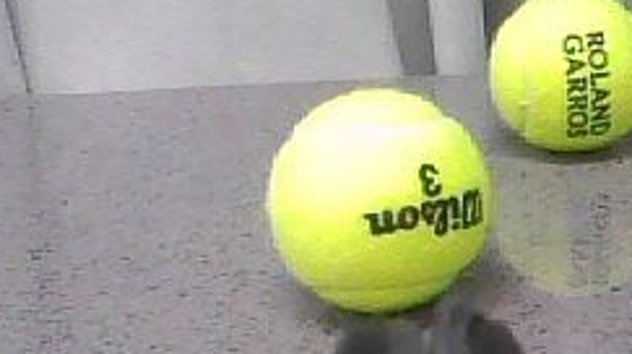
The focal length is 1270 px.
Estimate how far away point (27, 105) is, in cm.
67.7
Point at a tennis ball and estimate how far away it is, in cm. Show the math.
Pixel: (378, 196)
Opposite edges: (312, 290), (443, 115)
Size in pixels = sqrt((443 - 312)^2 + (290 - 115)^2) = 219 px
Real size ≈ 6.6 cm
Distance = focal length * real size / size in pixels = 1270 * 6.6 / 219 = 38.3 cm
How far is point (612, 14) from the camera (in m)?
0.525
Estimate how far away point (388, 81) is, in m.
0.669
